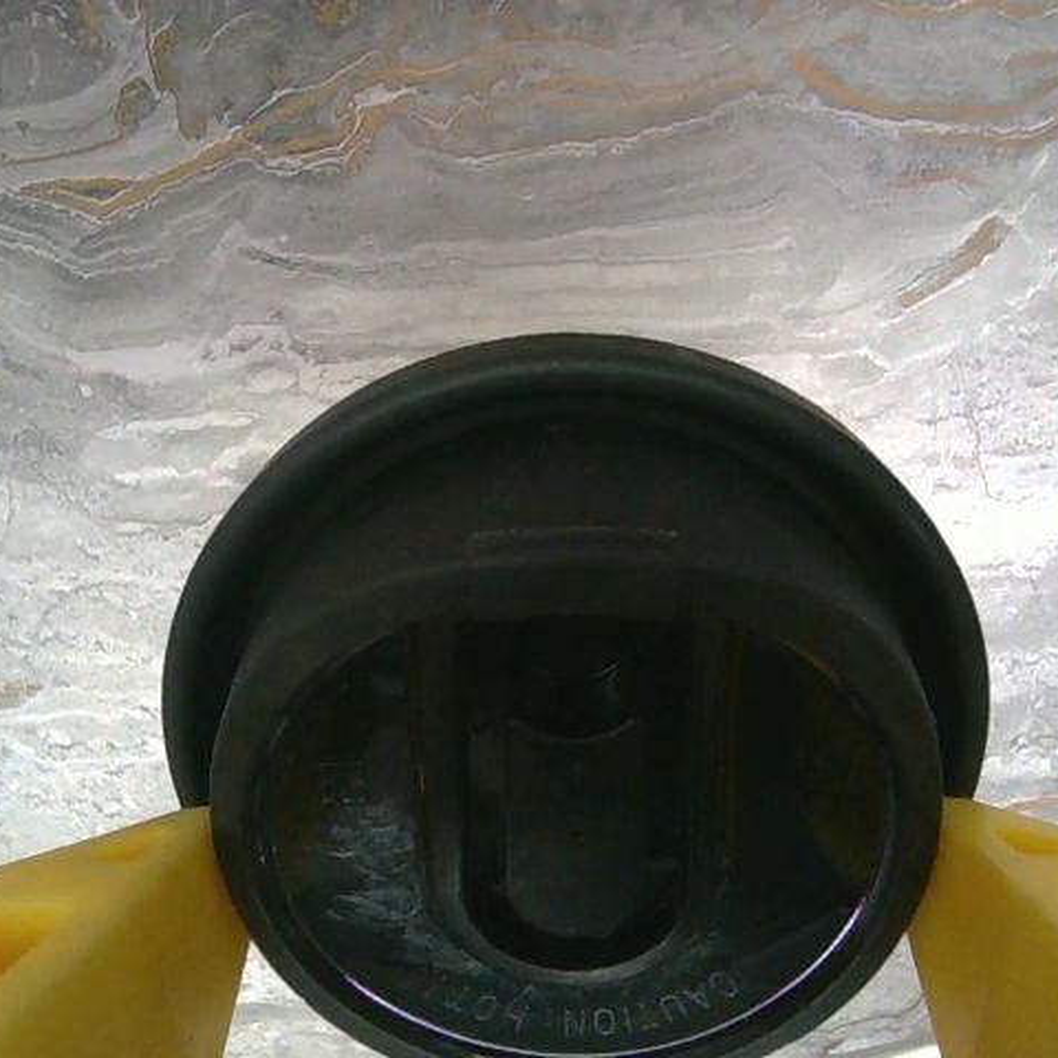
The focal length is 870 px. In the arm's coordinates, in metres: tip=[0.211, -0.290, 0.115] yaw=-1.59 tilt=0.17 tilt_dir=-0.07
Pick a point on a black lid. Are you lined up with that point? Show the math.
Black lid: at (571, 706)
Where the gripper would land: (571, 855)
Offset right in the picture ≈ 0.001 m
Offset up in the picture ≈ 0.023 m
Picture right, in the arm's axes = (cos(yaw), sin(yaw)) = (cos(-1.59), sin(-1.59)) = (-0.019, -1.000)
Picture up, in the arm's axes = (-sin(yaw), cos(yaw)) = (1.000, -0.019)
Move = offset right × picture right + offset up × picture up = 0.001 × (-0.019, -1.000) + 0.023 × (1.000, -0.019) = (0.023, -0.001) m
New position = tip + move = (0.211, -0.290) + (0.023, -0.001) = (0.234, -0.291) m
Length of the move = √(0.023² + (-0.001)²) = 0.023 m
Lined up (within 0.02 m)? 0.023 ≥ 0.02, so no
